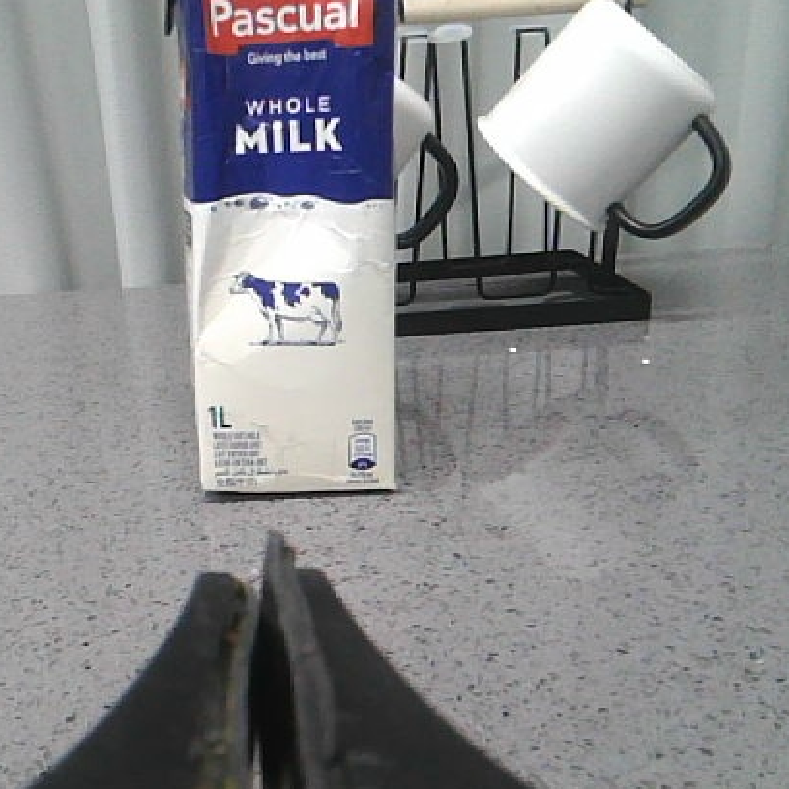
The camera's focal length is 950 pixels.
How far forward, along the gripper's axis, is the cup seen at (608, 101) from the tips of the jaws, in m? About 0.406 m, forward only.
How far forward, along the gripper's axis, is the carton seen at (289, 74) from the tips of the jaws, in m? About 0.230 m, forward only.
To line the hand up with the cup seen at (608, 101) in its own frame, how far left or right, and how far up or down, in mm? Go 183 mm right and 54 mm up.
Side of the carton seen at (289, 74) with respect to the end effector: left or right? Right, I think.
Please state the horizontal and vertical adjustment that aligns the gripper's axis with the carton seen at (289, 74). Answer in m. Shift 0.015 m right and 0.069 m up.
